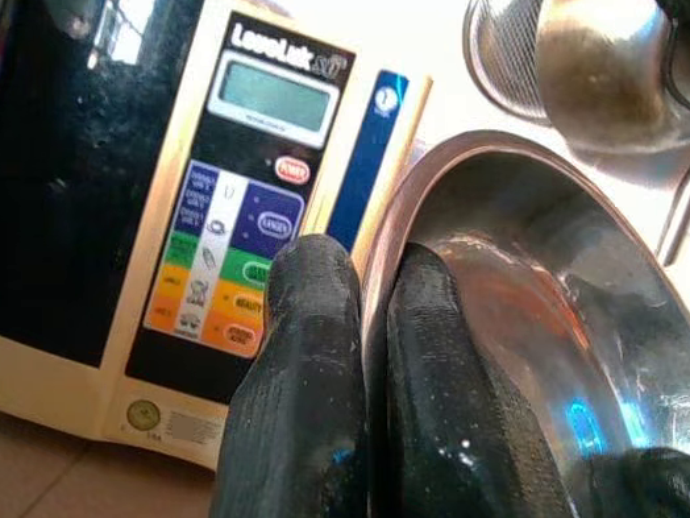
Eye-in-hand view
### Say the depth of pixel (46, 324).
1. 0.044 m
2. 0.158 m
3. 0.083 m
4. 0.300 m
4

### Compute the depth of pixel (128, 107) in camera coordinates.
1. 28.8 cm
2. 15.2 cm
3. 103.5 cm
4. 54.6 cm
1

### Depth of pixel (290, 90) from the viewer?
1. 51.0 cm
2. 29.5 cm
2

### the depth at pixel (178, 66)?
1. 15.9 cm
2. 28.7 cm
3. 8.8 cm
2

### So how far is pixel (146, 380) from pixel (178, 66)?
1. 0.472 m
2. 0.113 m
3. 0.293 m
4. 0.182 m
4

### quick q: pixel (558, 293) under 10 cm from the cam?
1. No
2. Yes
1

